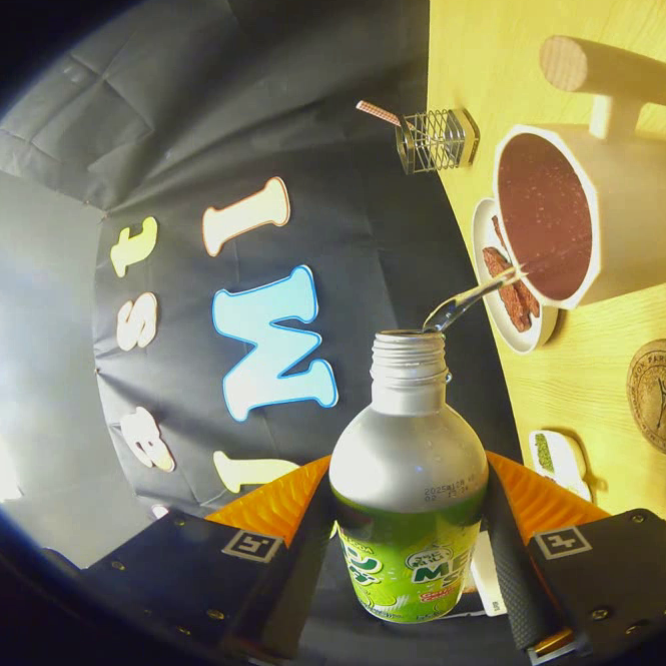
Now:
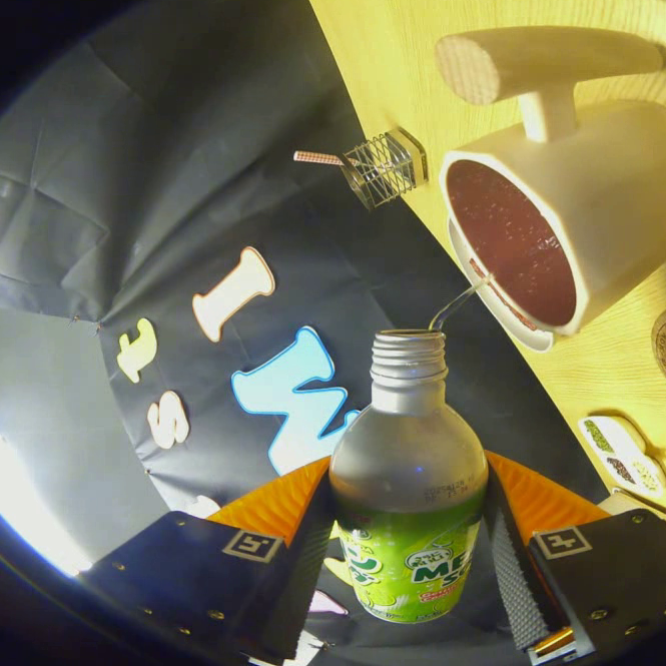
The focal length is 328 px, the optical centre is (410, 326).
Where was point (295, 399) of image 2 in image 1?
[269, 331]
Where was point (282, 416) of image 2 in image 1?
[251, 345]
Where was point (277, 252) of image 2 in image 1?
[302, 190]
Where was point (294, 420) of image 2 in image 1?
[261, 352]
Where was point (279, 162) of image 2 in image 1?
[335, 110]
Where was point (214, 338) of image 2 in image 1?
[213, 252]
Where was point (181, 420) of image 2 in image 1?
[150, 324]
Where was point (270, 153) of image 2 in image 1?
[330, 100]
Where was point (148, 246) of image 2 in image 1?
[183, 153]
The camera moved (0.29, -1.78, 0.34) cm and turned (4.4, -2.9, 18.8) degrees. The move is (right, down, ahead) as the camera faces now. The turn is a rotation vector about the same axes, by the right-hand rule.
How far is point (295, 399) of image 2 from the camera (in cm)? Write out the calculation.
In image 1: (269, 331)
Lens distortion: too large to triangulate
Depth by eye ≈ 67.1 cm
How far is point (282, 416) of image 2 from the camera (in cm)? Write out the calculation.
In image 1: (251, 345)
Lens distortion: too large to triangulate
Depth by eye ≈ 67.4 cm
